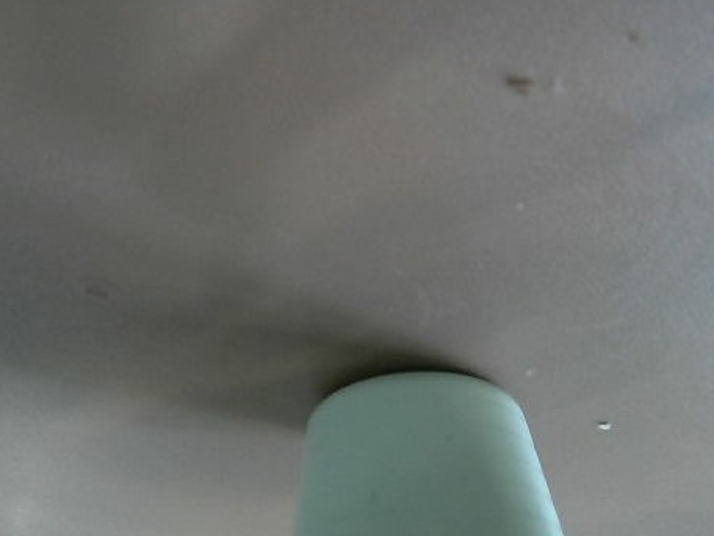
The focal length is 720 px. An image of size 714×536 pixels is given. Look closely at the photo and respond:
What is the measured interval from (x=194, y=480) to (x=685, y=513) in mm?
183

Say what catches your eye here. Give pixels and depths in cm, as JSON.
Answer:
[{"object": "table", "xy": [252, 202], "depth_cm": 12.7}]

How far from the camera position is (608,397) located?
0.648ft

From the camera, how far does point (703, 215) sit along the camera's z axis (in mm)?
135

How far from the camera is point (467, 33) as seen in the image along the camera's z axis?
9.9 cm

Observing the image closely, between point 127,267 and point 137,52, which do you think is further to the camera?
point 127,267

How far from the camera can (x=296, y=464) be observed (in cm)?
23.0

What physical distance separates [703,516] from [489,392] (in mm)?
160

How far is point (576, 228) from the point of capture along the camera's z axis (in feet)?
0.45

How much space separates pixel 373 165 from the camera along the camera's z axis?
0.395ft

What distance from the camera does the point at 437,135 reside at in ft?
0.38

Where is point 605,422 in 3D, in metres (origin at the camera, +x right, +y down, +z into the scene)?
(0.070, 0.044, 0.211)

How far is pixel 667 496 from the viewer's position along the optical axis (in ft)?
0.87

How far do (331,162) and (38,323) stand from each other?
8.2 centimetres

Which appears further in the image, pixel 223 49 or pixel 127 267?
pixel 127 267

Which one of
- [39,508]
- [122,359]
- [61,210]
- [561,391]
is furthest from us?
[39,508]

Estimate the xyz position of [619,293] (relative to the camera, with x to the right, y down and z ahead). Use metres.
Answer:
(0.055, 0.005, 0.155)

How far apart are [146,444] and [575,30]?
16.9 cm
